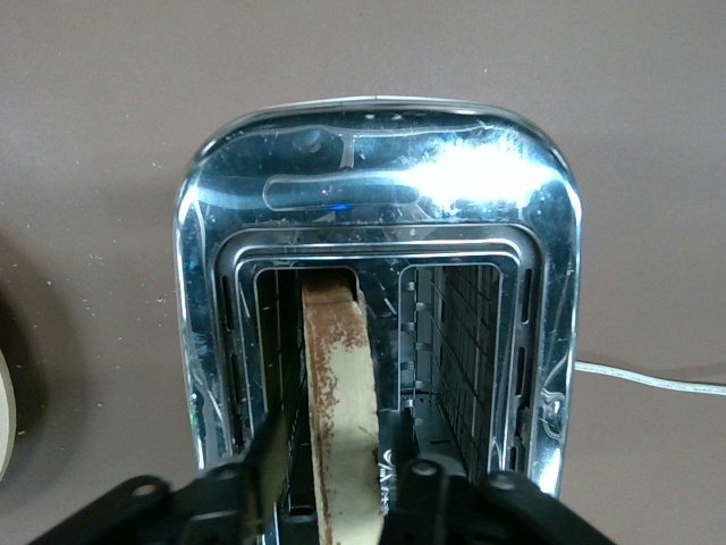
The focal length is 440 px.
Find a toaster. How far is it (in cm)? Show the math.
Location: (439, 204)
Edge pixels: (181, 330), (576, 302)
Span in the image = sqrt((576 - 181)^2 + (330 - 302)^2) = 396 px
Actual span: about 14.7 cm
Distance = focal length * actual span / span in the image = 440 * 14.7 / 396 = 16.3 cm
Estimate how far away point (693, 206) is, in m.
0.33
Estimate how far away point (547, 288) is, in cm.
15.9
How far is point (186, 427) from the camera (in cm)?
37.3
